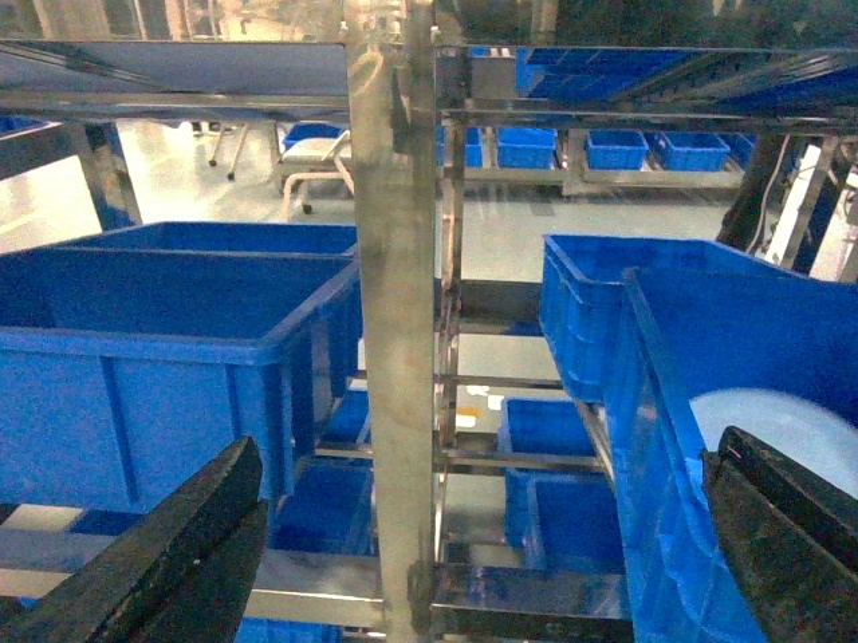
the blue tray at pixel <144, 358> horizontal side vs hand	left
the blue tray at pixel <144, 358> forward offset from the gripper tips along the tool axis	264 mm
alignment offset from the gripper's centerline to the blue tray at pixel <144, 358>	left: 228 mm and down: 151 mm
